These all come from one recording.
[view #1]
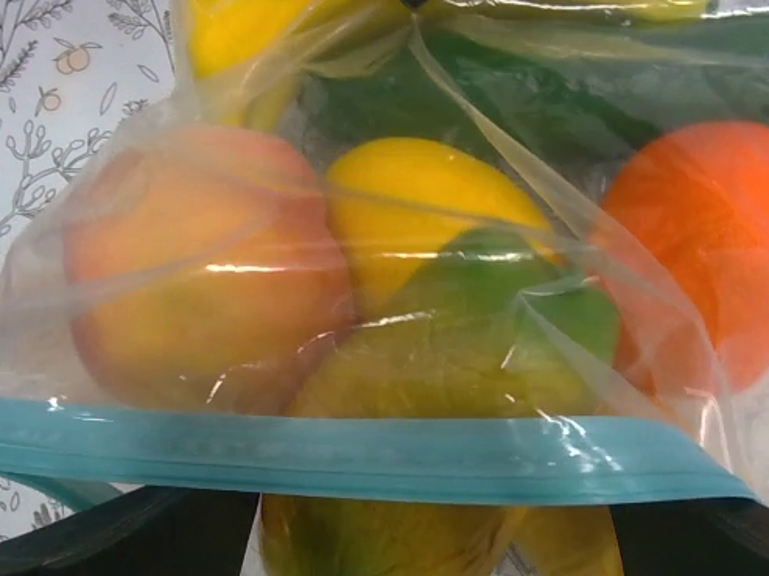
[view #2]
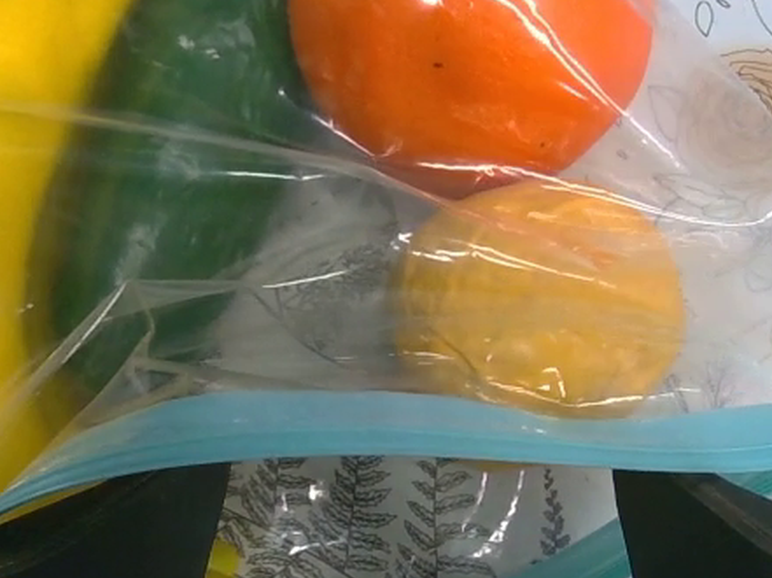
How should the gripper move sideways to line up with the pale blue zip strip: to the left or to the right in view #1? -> right
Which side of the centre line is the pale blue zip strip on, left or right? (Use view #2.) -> left
